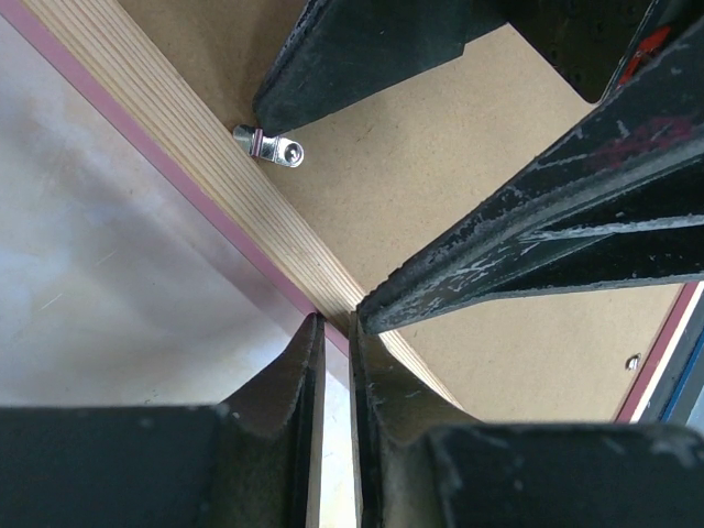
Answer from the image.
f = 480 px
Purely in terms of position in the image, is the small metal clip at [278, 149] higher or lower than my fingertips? higher
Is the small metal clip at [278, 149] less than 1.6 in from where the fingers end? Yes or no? no
